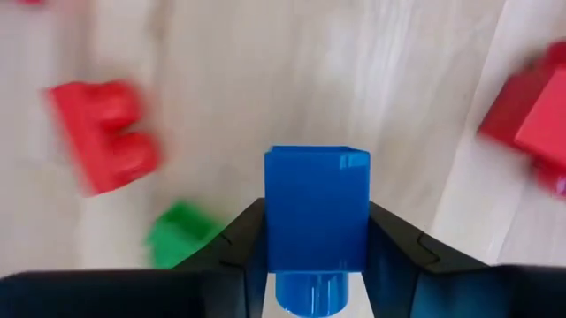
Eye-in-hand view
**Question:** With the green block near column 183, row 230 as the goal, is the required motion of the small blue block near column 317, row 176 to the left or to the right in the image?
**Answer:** left

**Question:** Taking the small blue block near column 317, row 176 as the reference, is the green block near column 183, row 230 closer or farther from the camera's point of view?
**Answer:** farther

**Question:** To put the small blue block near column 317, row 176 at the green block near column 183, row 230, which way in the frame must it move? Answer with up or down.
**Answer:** down

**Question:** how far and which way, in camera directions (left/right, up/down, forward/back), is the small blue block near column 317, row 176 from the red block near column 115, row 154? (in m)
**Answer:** right 0.105 m; down 0.008 m; back 0.077 m

